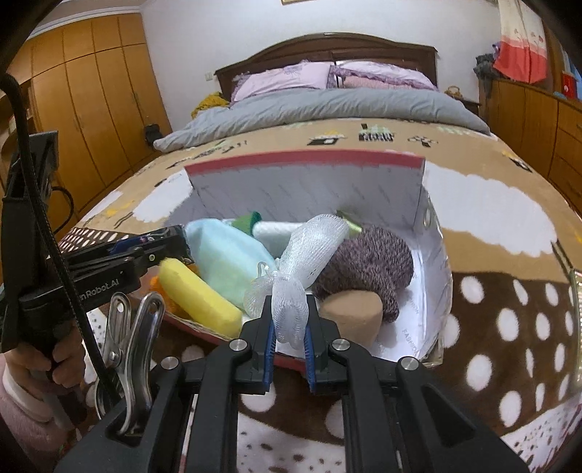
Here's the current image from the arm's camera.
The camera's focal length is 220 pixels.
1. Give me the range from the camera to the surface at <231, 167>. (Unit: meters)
0.236 meters
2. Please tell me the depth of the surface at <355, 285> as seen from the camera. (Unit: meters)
0.134 meters
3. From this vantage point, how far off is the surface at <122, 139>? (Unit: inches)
65.0 inches
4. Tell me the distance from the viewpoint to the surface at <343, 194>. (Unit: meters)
0.220 meters
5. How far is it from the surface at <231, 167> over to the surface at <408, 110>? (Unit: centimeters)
78.9 centimeters
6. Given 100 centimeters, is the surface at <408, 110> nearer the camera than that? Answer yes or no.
Yes
